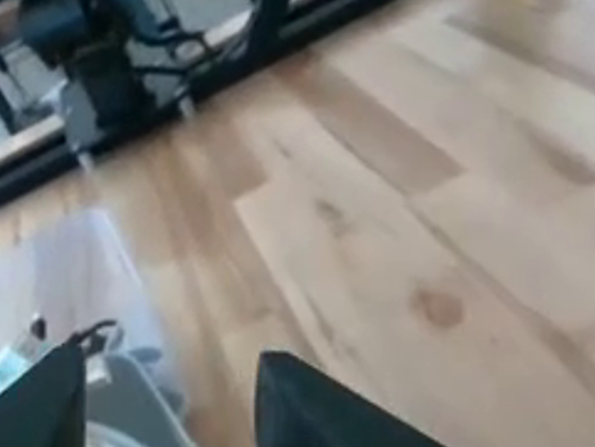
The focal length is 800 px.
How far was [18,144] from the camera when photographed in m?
0.862

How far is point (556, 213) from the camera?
0.460 m

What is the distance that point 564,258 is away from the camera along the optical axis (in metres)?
0.431

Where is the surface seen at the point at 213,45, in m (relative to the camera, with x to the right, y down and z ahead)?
(-0.088, -0.181, 0.825)

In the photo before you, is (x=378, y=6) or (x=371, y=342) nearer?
(x=371, y=342)

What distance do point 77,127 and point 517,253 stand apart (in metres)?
0.466

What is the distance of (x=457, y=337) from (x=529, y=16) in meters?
0.340

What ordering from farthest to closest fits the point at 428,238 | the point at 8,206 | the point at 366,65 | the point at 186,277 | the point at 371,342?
the point at 8,206, the point at 366,65, the point at 186,277, the point at 428,238, the point at 371,342

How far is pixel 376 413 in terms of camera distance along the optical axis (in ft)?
0.288

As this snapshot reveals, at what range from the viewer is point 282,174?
601 millimetres

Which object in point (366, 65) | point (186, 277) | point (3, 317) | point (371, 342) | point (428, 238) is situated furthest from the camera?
point (366, 65)

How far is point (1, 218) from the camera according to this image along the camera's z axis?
729mm

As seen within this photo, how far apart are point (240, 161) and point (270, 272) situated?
15.8 cm

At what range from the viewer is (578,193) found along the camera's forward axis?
1.534 ft

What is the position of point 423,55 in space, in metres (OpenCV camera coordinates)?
(0.093, -0.131, 0.676)

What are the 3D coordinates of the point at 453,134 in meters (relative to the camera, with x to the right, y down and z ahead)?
(0.096, -0.057, 0.563)

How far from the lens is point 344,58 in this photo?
732 millimetres

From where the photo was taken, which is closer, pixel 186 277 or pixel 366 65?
pixel 186 277

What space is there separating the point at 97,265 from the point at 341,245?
19.4 centimetres

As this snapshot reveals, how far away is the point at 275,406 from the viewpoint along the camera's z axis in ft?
0.315

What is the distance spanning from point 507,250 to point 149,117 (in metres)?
0.411

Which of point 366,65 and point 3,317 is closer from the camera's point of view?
point 3,317

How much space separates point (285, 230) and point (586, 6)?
280mm
